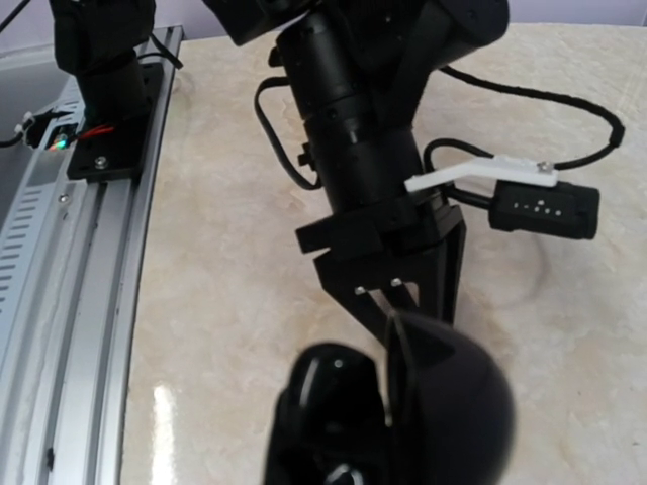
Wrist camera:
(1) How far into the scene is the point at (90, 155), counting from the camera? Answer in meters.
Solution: Its depth is about 0.443 meters.
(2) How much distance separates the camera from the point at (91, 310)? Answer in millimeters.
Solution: 338 millimeters or so.
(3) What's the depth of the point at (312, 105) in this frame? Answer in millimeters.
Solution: Estimated at 262 millimeters.
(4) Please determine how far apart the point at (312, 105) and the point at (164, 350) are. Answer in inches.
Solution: 7.0 inches
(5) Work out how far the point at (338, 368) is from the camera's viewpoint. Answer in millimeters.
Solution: Close to 87 millimeters.
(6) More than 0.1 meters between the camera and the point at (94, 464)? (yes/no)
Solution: Yes.
